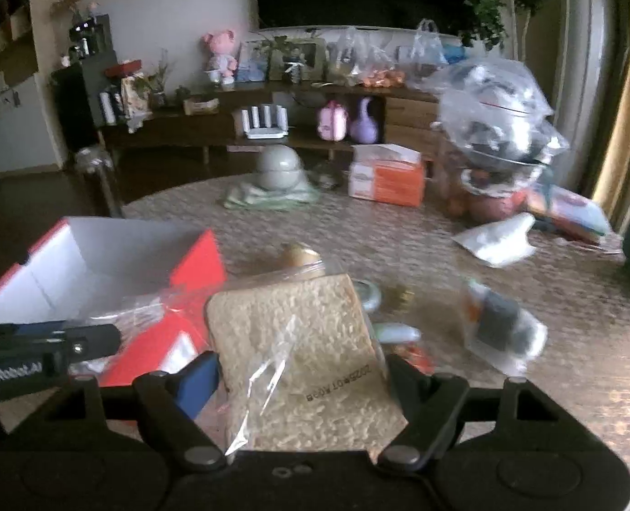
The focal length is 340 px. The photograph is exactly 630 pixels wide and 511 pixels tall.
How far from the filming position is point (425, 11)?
1384 millimetres

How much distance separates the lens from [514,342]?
303mm

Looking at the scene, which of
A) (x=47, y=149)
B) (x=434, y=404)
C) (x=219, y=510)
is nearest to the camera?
(x=219, y=510)

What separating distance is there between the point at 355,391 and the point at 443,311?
318 mm

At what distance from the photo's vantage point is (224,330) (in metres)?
0.146

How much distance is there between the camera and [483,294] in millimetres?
328

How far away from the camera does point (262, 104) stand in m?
1.875

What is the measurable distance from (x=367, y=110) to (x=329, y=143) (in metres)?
0.287

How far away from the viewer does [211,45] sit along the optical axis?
178.7cm

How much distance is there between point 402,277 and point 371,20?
5.594 ft

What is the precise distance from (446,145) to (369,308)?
0.348 metres

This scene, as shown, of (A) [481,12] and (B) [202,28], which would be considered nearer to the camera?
(A) [481,12]

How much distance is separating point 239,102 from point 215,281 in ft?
5.870

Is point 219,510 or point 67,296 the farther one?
point 67,296

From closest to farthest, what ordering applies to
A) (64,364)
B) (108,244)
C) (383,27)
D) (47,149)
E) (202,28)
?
(64,364)
(108,244)
(383,27)
(202,28)
(47,149)

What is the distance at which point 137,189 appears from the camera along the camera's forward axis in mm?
1880

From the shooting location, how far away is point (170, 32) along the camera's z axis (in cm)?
184.0

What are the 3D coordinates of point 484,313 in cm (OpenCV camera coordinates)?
(18.2, 5.9, 32.7)

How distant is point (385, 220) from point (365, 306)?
22.3cm

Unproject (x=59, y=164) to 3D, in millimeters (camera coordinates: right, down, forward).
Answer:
(-2296, -877, 2364)

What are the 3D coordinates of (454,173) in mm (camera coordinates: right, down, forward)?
(249, -150, 562)

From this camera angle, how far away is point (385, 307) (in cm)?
41.5

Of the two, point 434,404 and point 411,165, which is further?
point 411,165
